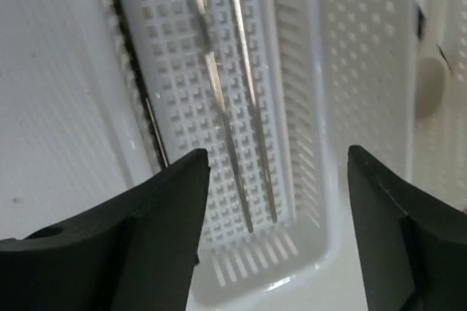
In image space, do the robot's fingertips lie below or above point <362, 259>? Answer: The robot's fingertips appear above point <362, 259> in the image.
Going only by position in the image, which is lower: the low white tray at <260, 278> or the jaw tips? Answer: The low white tray at <260, 278> is lower in the image.
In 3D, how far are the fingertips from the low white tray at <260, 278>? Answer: The distance separating the low white tray at <260, 278> from the fingertips is 138mm.
